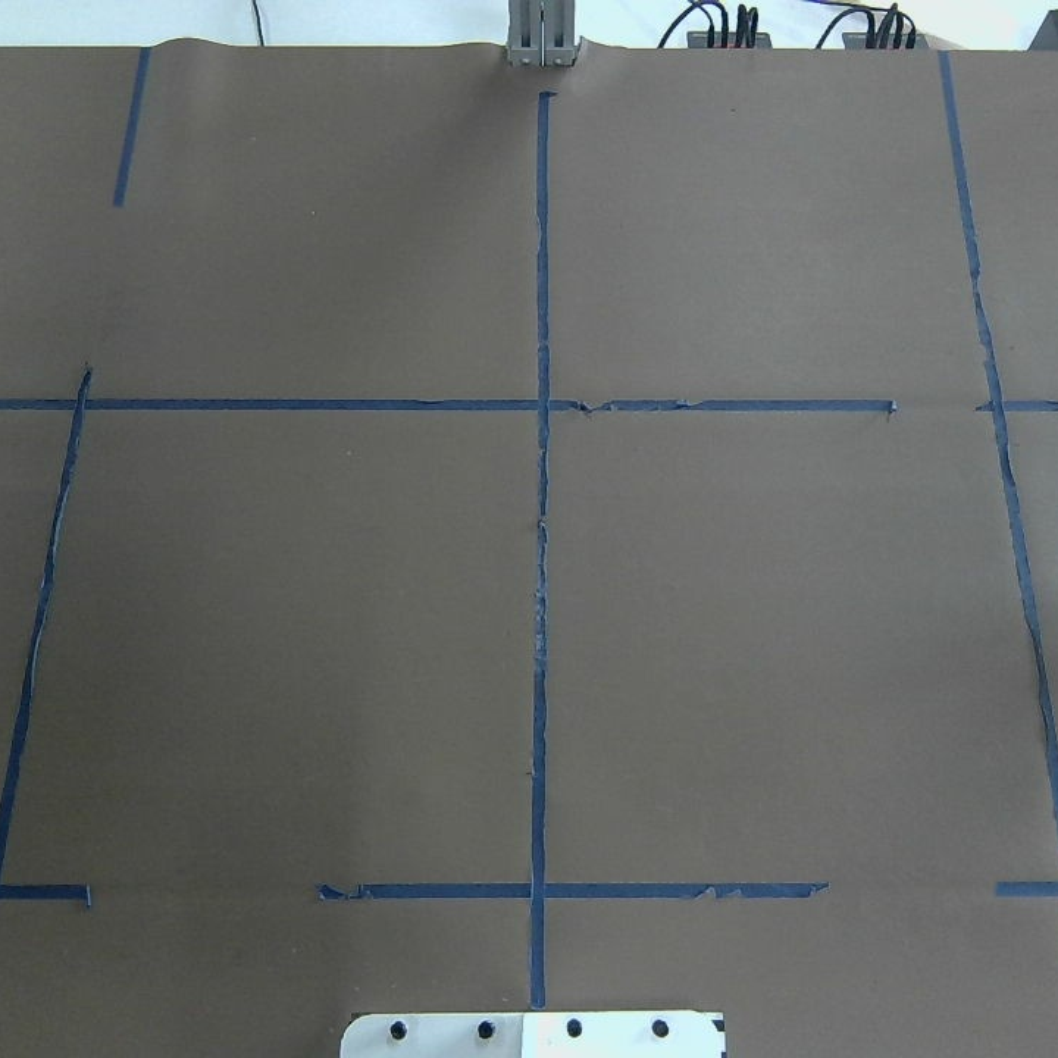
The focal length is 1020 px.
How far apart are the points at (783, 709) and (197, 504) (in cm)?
51.4
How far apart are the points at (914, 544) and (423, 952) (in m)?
0.51
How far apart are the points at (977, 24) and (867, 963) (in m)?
1.02
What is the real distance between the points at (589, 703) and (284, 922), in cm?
27.8
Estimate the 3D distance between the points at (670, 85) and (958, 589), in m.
0.57
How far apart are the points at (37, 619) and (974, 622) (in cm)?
76.1
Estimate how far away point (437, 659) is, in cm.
81.8
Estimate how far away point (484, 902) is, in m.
0.76
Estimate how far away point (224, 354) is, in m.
0.92
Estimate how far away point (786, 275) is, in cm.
94.9
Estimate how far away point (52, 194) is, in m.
0.97
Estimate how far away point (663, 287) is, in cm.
94.0
